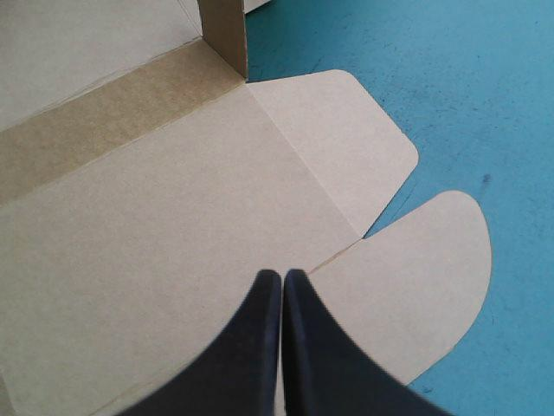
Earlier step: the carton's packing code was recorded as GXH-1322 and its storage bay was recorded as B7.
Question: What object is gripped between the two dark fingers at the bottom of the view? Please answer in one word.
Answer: Nothing

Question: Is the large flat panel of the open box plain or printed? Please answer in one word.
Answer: Plain

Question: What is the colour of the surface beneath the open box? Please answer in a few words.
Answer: Teal blue

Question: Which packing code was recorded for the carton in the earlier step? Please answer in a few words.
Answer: GXH-1322

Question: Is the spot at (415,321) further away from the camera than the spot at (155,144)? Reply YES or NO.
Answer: NO

